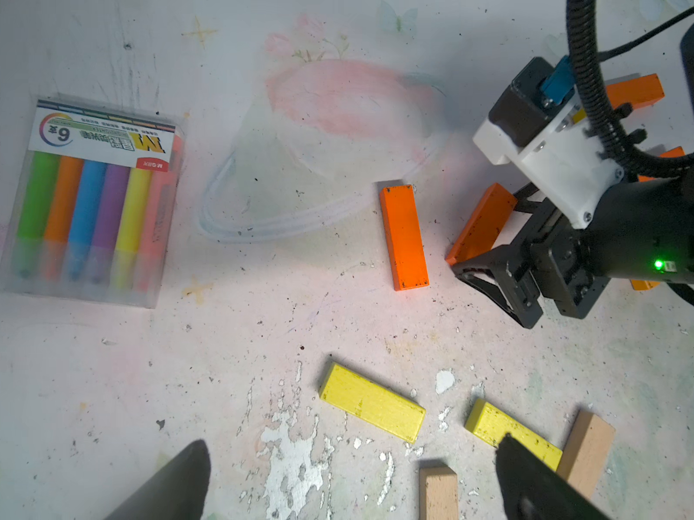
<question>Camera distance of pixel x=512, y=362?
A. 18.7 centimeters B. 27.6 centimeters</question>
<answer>B</answer>
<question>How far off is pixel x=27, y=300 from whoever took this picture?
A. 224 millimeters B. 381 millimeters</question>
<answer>A</answer>
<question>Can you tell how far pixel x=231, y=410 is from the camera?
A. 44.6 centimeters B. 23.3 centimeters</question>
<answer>B</answer>
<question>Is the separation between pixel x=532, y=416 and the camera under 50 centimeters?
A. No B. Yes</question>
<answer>B</answer>
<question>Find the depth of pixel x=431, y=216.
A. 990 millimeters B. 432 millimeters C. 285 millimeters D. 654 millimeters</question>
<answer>C</answer>
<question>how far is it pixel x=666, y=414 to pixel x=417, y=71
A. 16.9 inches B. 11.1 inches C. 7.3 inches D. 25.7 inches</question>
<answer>A</answer>
